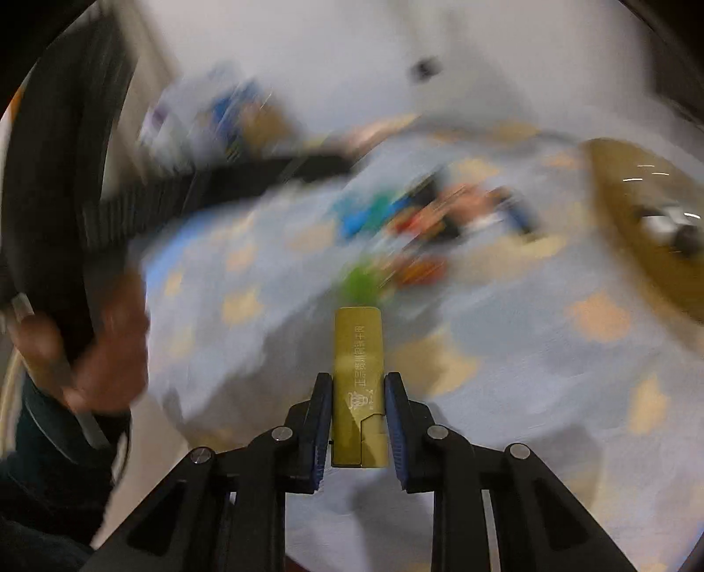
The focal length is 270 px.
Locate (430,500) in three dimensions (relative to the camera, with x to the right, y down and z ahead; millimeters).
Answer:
(44, 110, 125)

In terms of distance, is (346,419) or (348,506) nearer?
(346,419)

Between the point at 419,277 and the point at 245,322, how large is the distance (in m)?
0.170

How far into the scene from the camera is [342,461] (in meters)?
0.099

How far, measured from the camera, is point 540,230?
0.209 metres

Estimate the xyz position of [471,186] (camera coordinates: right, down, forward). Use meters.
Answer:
(0.121, -0.129, 0.243)

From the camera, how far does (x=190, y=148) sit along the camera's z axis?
438 mm

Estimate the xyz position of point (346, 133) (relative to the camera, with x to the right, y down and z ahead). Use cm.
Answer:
(-1.4, -32.5, 42.4)

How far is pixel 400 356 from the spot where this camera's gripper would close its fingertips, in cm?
6.6

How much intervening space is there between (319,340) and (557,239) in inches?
9.34

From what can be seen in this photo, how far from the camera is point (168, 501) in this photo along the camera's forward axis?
0.147 ft

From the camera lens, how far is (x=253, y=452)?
67 millimetres

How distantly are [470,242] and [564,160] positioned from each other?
247 mm

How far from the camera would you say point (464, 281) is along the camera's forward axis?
0.206 metres

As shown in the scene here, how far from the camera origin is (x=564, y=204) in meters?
0.216

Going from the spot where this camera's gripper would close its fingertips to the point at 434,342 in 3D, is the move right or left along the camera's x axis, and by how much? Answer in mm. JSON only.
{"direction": "right", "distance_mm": 55}

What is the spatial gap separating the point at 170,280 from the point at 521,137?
0.593 metres

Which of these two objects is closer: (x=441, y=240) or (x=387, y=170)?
(x=441, y=240)

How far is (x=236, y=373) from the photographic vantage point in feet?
0.723

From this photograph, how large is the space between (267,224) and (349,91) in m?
0.331

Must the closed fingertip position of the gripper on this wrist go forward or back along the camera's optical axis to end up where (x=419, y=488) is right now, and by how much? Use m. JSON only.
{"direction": "back", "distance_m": 0.065}

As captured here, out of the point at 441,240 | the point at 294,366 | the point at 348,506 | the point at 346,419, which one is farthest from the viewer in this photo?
the point at 441,240

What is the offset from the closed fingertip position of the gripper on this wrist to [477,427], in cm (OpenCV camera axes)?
(7.3, 3.4, 1.3)

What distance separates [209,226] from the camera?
0.436 meters

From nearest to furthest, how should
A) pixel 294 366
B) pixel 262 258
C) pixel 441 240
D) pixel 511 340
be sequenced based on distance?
pixel 511 340
pixel 294 366
pixel 441 240
pixel 262 258

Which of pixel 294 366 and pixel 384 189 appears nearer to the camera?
pixel 294 366
